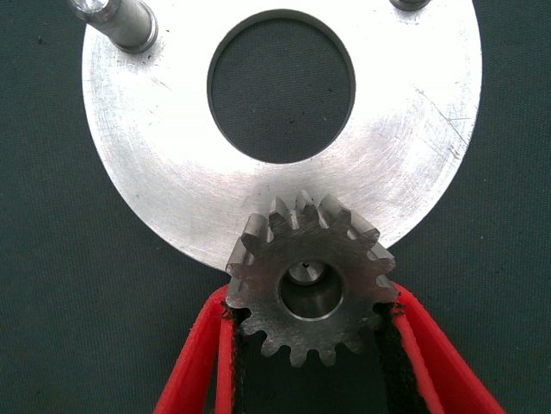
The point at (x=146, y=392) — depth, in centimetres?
Roughly 14.0 centimetres.
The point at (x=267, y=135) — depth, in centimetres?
Roughly 12.3 centimetres.
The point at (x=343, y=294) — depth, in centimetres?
Roughly 7.8 centimetres.
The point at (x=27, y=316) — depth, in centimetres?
Roughly 13.5 centimetres.
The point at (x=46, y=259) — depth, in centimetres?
Roughly 13.1 centimetres.
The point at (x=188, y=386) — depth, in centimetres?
Roughly 6.6 centimetres.
